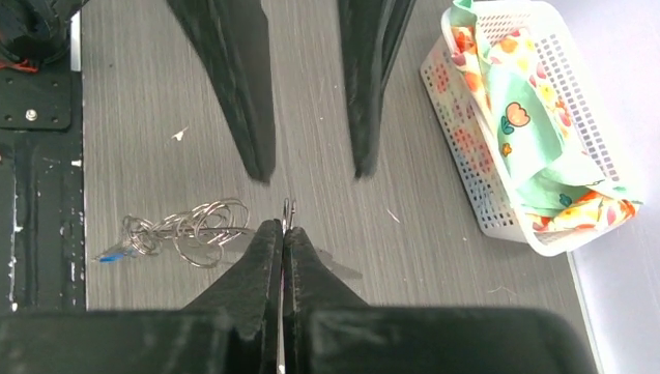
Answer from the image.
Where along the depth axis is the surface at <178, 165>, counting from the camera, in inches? Around 19.0 inches
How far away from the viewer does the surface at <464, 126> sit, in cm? Around 62.4 centimetres
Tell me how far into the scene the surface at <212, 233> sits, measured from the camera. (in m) Around 0.482 metres
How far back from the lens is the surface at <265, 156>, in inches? Around 5.2 inches
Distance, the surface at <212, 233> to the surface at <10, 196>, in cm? Around 19.7 centimetres
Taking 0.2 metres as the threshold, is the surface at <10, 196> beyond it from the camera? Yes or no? Yes
